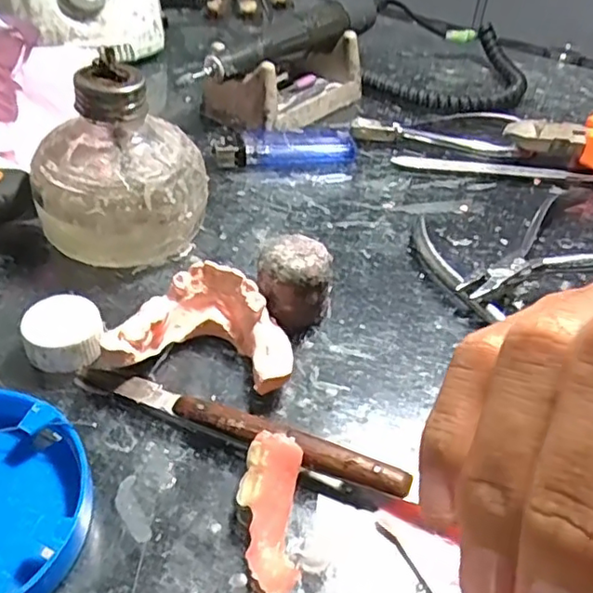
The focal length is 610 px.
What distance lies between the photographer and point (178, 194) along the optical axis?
10.47 inches

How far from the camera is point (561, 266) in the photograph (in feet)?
0.898

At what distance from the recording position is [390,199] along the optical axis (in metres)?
0.333

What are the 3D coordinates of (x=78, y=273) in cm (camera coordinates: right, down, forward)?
(-9.7, -1.0, 27.2)

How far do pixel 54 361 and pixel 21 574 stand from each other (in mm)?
77

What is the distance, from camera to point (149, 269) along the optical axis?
278 mm

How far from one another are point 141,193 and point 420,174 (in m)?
0.170

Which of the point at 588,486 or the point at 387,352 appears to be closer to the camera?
the point at 588,486

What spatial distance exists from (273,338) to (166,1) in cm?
36.2

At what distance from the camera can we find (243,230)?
0.304 metres

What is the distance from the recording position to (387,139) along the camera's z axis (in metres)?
0.380

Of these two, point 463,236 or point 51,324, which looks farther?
point 463,236

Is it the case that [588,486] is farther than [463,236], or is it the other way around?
[463,236]

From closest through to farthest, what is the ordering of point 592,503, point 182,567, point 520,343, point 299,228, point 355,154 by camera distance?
point 592,503, point 520,343, point 182,567, point 299,228, point 355,154

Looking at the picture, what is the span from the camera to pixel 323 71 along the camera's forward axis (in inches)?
16.61

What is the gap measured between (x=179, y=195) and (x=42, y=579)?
0.520ft

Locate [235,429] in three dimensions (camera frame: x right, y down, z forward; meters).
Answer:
(-0.021, 0.045, 0.207)

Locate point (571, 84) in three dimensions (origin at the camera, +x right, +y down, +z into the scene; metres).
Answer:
(0.214, -0.166, 0.476)

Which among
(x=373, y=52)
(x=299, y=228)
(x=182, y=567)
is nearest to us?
(x=182, y=567)

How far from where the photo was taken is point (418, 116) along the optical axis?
1.371 feet

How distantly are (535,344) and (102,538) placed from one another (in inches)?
5.71

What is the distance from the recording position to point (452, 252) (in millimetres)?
303

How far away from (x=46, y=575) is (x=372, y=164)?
0.273 metres
